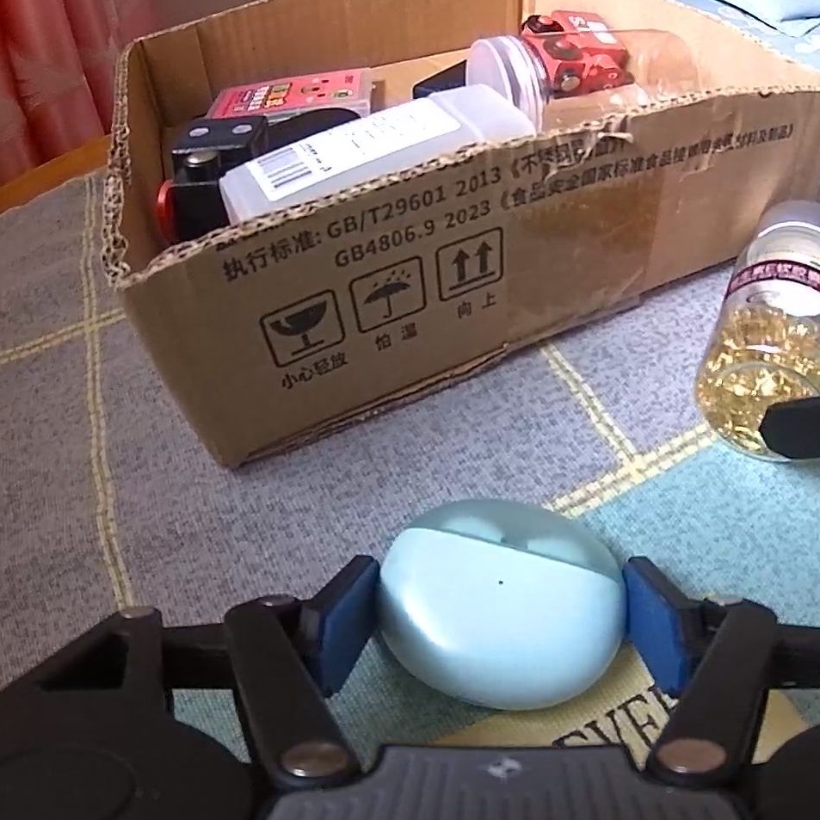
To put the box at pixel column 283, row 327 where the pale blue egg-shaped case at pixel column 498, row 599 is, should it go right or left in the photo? right
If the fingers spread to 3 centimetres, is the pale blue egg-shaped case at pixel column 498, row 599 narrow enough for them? Nope.
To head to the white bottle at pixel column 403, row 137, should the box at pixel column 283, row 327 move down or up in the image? up
